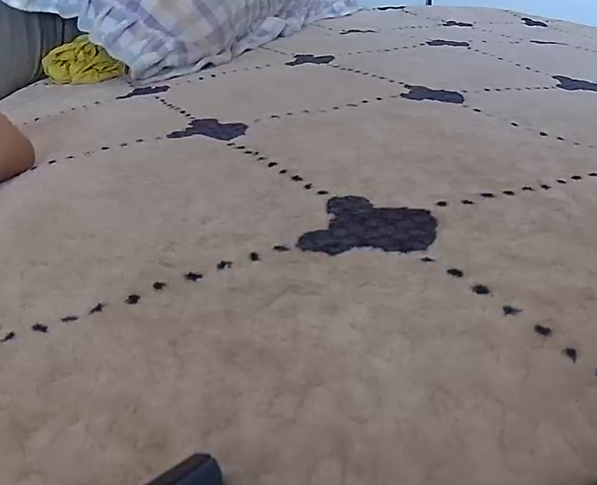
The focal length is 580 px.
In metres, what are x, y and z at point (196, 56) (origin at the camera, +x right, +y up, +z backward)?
(-0.130, 0.227, -0.678)

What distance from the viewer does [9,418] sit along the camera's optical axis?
0.166 m

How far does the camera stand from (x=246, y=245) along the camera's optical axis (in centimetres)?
25.5

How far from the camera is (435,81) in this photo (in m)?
0.552

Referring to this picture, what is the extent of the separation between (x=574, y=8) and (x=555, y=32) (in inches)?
24.34

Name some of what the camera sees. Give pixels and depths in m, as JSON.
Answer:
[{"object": "pink bed blanket", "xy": [417, 339], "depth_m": 0.180}, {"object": "small yellow cloth", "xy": [84, 62], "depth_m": 0.717}]

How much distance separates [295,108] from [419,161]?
173mm

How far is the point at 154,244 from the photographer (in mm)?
266

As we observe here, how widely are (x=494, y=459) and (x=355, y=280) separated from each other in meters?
0.098

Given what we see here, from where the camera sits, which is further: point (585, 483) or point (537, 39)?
point (537, 39)

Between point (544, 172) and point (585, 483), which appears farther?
point (544, 172)

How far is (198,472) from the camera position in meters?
0.119

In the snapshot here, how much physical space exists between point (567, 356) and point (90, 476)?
147 millimetres

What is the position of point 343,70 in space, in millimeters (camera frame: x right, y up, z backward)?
(44, 193, -628)

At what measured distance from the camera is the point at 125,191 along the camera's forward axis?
333 millimetres

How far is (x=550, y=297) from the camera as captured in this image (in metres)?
0.196

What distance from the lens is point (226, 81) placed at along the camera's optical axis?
612 mm

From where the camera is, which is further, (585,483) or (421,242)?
(421,242)
